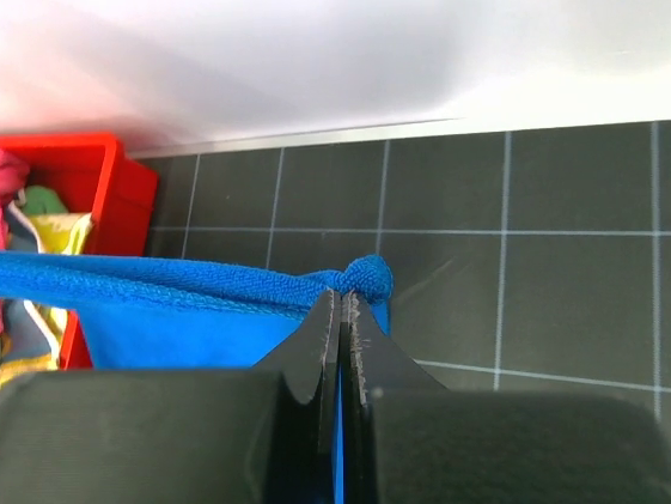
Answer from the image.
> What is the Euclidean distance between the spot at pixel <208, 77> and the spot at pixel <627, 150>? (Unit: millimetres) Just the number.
330
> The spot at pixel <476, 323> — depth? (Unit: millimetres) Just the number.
363
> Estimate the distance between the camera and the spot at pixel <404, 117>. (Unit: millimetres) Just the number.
412
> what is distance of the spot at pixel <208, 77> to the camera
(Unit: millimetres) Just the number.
378
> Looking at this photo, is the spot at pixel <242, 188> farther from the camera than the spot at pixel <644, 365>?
yes
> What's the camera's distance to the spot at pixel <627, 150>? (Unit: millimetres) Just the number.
341
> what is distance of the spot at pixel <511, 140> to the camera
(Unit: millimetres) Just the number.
377
